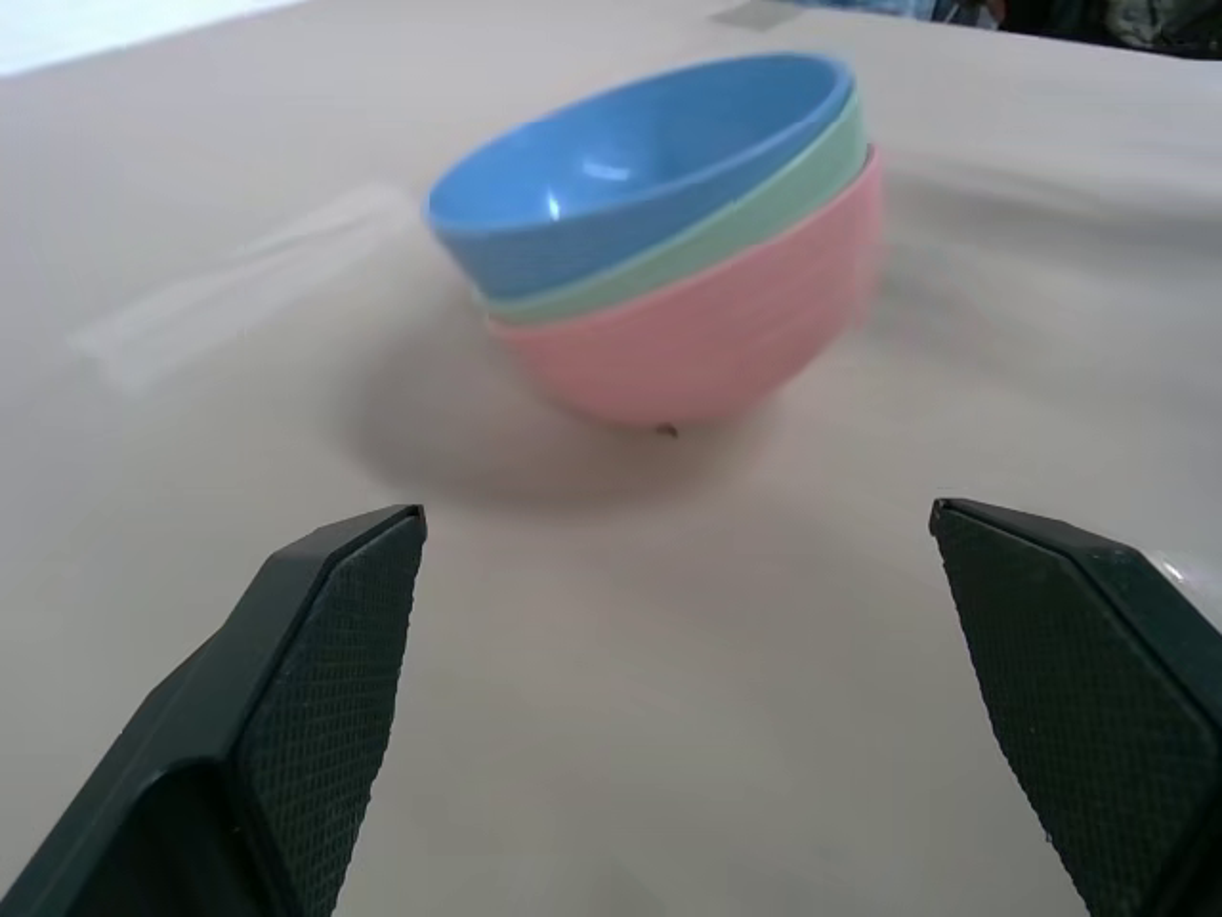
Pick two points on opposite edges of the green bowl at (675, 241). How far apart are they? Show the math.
Actual span ≈ 11.0 cm
Edges: (530, 324), (865, 134)
Span in pixels = √((865 − 530)² + (324 − 134)²) = 385 px
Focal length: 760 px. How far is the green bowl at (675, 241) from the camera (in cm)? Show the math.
Distance = focal length × actual span / span in pixels = 760 × 11.0 / 385 = 21.7 cm
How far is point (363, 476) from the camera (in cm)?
25.3
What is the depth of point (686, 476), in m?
0.247
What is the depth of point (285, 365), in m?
0.301
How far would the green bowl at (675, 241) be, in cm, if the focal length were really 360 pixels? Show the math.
Distance = focal length × actual span / span in pixels = 360 × 11.0 / 385 = 10.3 cm
